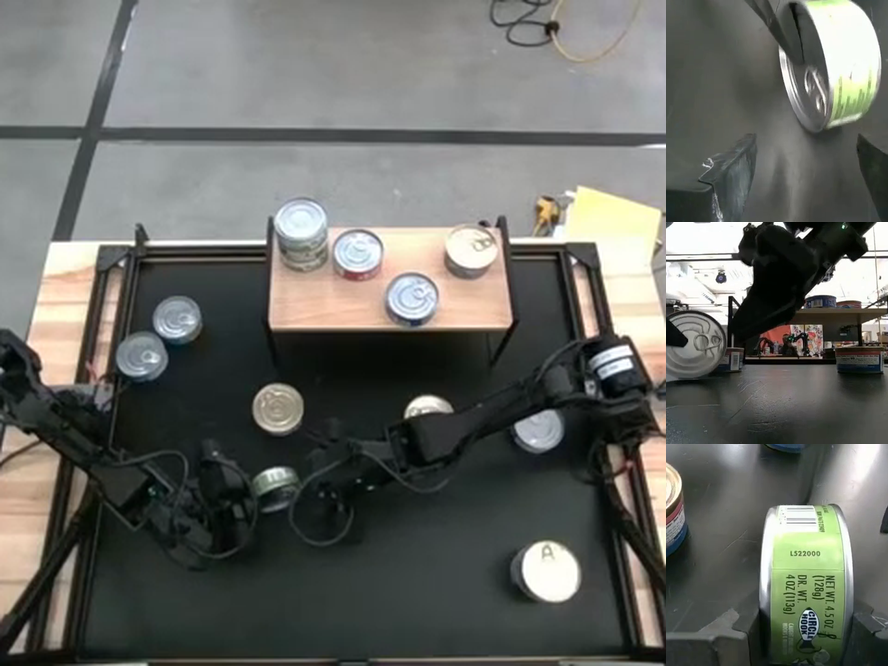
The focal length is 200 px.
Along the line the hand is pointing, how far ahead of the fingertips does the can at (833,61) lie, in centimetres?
0.6 cm.
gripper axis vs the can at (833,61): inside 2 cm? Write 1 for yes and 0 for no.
0
